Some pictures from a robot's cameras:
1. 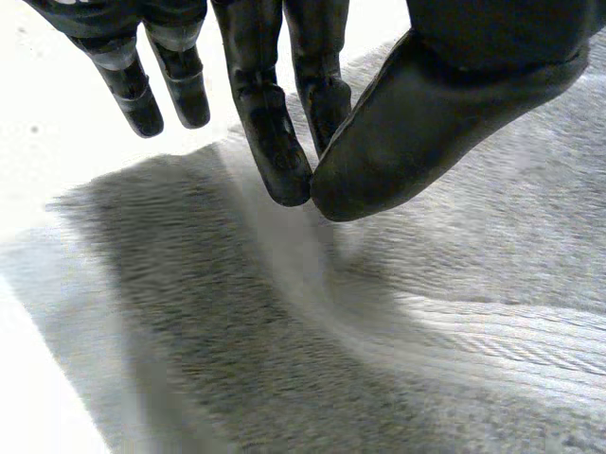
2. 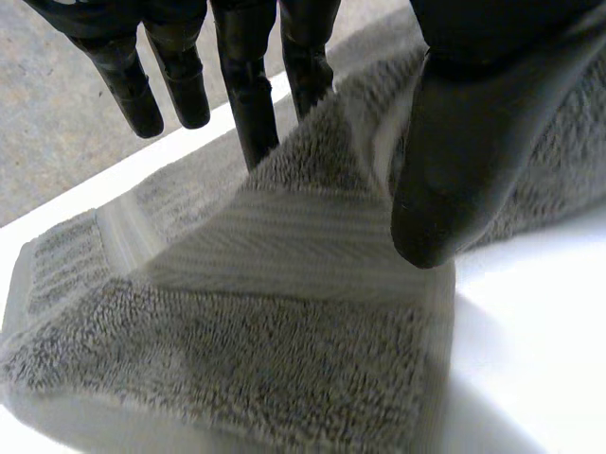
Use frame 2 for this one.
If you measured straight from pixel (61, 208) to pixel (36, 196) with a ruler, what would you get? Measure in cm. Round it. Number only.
9
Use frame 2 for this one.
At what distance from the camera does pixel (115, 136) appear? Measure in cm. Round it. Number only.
59
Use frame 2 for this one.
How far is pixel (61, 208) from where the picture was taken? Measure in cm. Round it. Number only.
52
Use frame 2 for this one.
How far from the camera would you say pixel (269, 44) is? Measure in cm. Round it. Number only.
66
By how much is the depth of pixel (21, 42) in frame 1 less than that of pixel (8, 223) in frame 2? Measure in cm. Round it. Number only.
10
